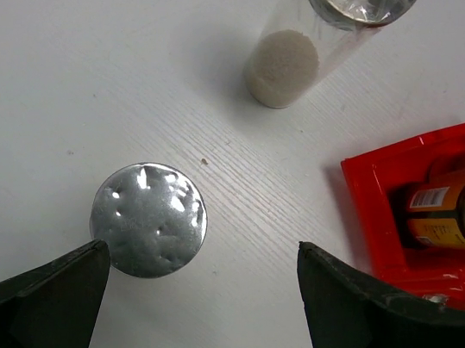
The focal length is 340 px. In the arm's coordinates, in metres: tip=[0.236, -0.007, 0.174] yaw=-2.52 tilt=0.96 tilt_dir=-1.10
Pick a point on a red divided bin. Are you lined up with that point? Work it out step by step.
Red divided bin: at (460, 275)
Going straight down, the gripper lands at: (196, 246)
Error right in the picture ≈ 0.222 m
Error up in the picture ≈ -0.028 m
Picture right, in the arm's axes = (cos(yaw), sin(yaw)) = (cos(-2.52), sin(-2.52)) = (-0.813, -0.582)
Picture up, in the arm's axes = (-sin(yaw), cos(yaw)) = (0.582, -0.813)
Move = error right · picture right + error up · picture up = 0.222 · (-0.813, -0.582) + (-0.028) · (0.582, -0.813) = (-0.197, -0.106) m
Goal = tip + move = (0.236, -0.007) + (-0.197, -0.106) = (0.039, -0.113) m
Length of the move = √((-0.197)² + (-0.106)²) = 0.224 m
Lined up (within 0.02 m)? 0.224 ≥ 0.02, so no
